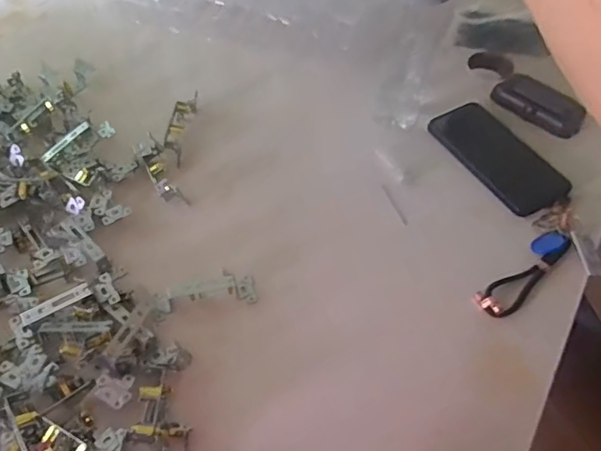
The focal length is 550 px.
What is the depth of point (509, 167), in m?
0.637
